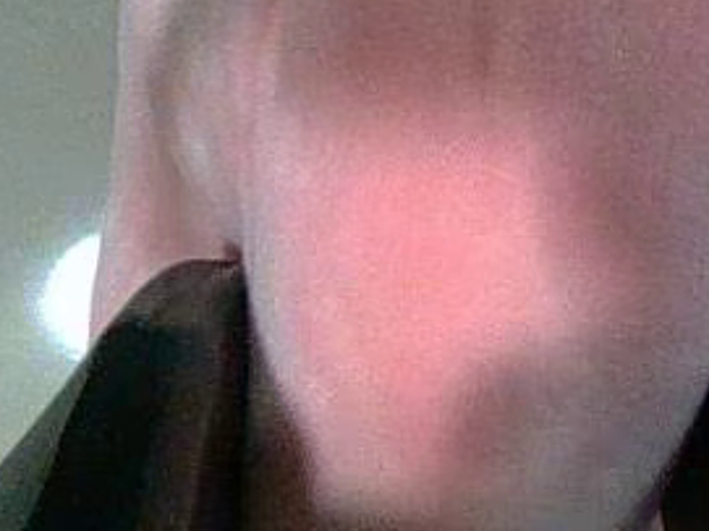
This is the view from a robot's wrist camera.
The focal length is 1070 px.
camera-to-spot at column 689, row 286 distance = 7 centimetres
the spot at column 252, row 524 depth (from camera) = 8 centimetres
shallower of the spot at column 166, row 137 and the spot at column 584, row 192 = the spot at column 584, row 192
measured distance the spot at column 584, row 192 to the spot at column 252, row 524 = 3 centimetres
